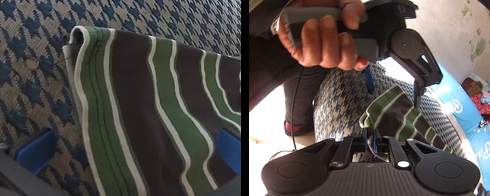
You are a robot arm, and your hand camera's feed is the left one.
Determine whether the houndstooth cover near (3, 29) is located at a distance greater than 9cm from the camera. yes
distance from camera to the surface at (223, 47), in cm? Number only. 32.2
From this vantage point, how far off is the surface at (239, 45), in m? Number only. 0.349
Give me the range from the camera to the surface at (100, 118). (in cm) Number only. 17.2
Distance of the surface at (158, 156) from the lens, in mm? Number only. 187
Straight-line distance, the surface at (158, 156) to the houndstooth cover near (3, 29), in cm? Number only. 14.8
